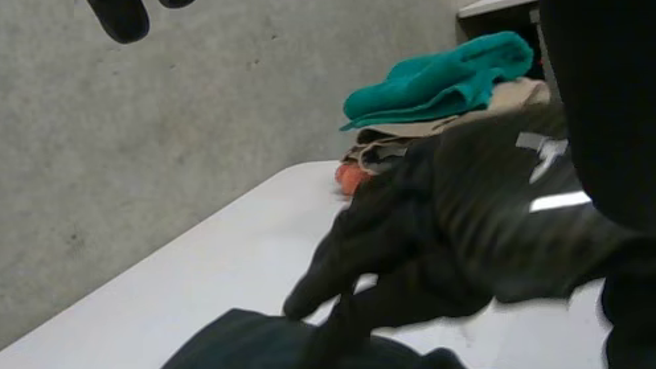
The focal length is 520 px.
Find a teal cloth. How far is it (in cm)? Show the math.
Location: (447, 83)
Endpoints: (345, 114), (532, 57)
Span in the image = √((532 - 345)² + (114 - 57)²) = 195 px
Actual span ≈ 25.3 cm
Depth = focal length × actual span / span in the image = 520 × 25.3 / 195 = 67.5 cm
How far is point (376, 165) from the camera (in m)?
0.66
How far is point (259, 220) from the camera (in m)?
0.76
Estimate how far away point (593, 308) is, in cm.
38.3
